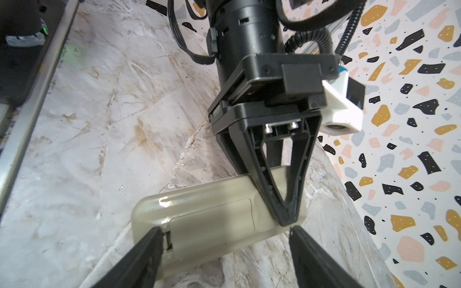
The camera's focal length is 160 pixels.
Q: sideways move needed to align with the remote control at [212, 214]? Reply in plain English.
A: Looks like 8 mm left.
